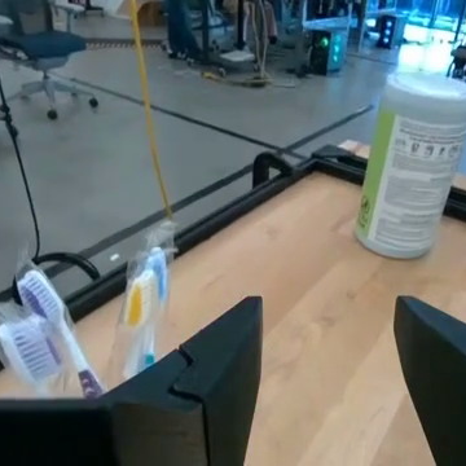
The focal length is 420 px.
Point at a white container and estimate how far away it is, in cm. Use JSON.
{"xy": [430, 102], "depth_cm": 43.7}
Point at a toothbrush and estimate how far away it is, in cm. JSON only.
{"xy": [42, 299], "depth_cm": 23.3}
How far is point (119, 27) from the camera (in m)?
5.27
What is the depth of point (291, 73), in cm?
465.7
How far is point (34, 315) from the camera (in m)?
0.23
